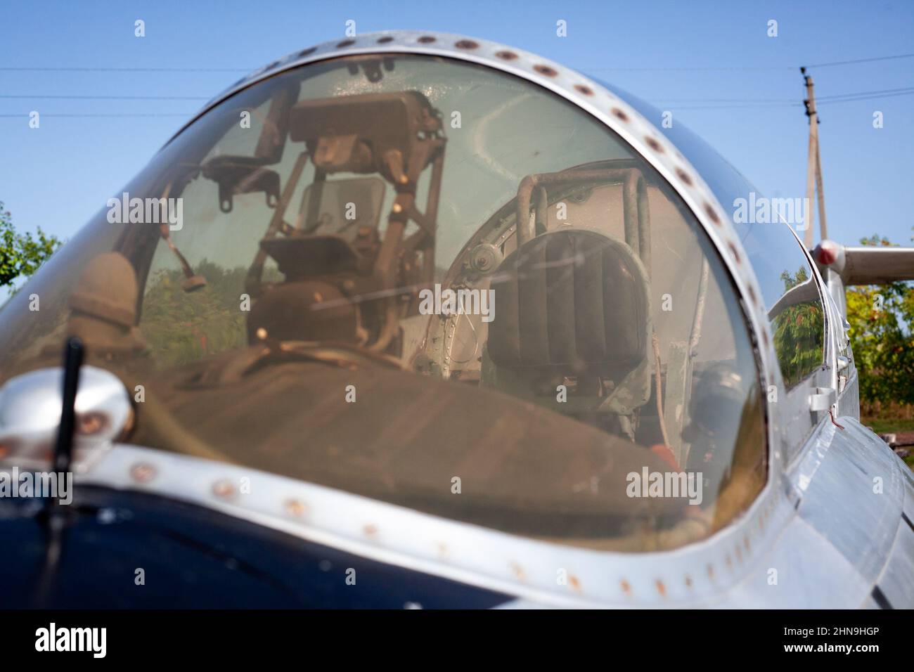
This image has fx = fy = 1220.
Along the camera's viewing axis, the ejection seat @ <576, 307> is 231.8 centimetres out.
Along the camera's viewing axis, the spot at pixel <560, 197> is 269.6 centimetres out.
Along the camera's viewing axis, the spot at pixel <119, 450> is 141.5 centimetres out.
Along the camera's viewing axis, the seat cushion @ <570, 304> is 234.5 centimetres out.
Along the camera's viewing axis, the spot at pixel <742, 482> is 165.1 centimetres out.
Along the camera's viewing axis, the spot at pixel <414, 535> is 140.6 centimetres out.
